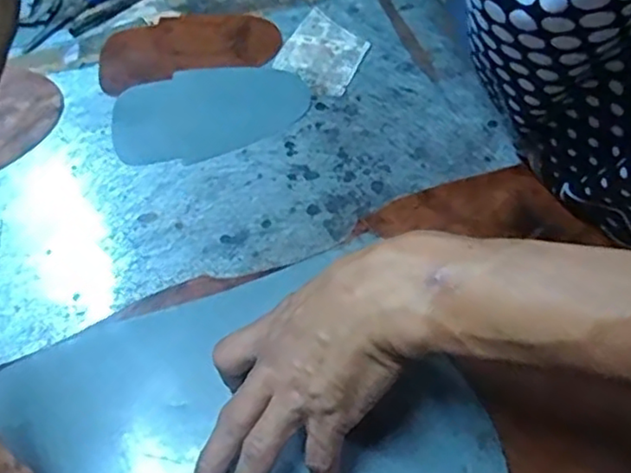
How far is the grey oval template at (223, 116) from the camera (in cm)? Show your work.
Edge pixels: (112, 141), (308, 87)
Real size ≈ 17.1 cm
Size in the image = √((308 − 112)² + (141 − 87)²) = 203 px
Focal length ≈ 650 px
Depth = focal length × real size ÷ size in the image = 650 × 17.1 ÷ 203 = 54.8 cm
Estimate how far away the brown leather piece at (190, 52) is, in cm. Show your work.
Edge pixels: (98, 68), (279, 30)
Real size ≈ 17.2 cm
Size in the image = √((279 − 98)² + (68 − 30)²) = 185 px
Depth = focal length × real size ÷ size in the image = 650 × 17.2 ÷ 185 = 60.4 cm
